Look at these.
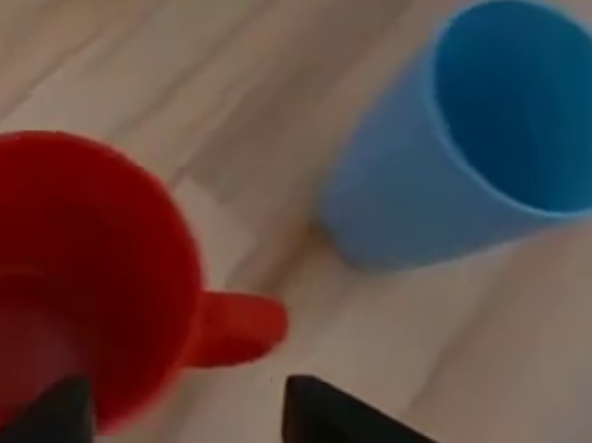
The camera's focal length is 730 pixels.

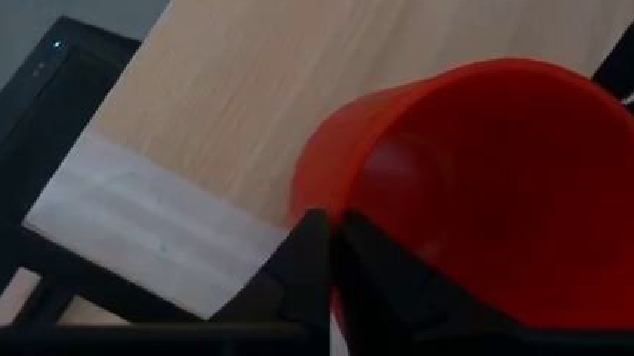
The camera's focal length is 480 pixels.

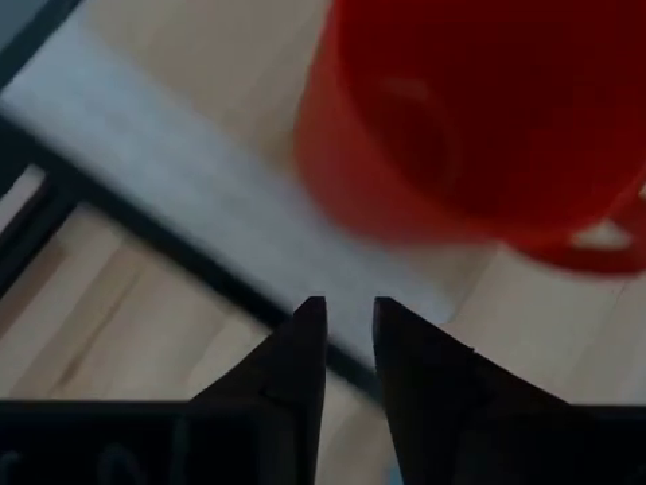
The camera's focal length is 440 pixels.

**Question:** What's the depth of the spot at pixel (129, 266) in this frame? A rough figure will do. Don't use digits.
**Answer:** thirty centimetres

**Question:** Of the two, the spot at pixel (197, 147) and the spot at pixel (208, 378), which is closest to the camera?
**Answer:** the spot at pixel (197, 147)

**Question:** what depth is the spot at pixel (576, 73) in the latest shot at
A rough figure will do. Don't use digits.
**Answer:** thirteen centimetres

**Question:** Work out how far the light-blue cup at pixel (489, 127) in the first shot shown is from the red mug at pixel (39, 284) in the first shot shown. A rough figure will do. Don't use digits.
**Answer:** eighteen centimetres

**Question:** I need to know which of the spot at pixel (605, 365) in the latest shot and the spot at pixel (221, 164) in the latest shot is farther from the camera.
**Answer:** the spot at pixel (605, 365) in the latest shot

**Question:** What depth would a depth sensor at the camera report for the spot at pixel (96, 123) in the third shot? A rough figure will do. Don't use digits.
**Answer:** seventeen centimetres

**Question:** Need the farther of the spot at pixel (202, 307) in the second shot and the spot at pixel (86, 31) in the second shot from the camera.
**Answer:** the spot at pixel (86, 31) in the second shot

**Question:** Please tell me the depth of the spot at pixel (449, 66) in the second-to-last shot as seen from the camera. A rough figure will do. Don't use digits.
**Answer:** twenty-two centimetres

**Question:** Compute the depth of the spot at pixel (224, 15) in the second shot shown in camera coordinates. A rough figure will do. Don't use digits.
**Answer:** twenty-one centimetres

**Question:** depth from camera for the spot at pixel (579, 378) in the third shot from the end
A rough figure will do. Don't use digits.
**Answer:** thirty-five centimetres

